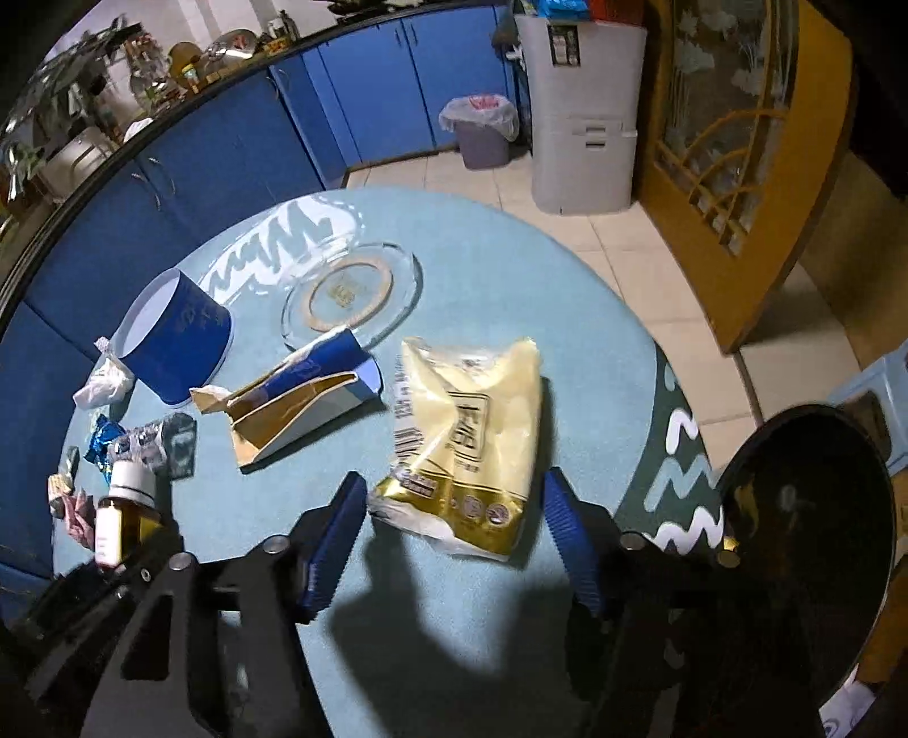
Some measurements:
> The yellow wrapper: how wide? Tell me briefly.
Approximately 4.5 centimeters.
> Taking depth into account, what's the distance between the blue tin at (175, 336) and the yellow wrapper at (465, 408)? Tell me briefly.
About 17.0 centimeters, straight-line.
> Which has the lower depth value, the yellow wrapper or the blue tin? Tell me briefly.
The yellow wrapper is closer.
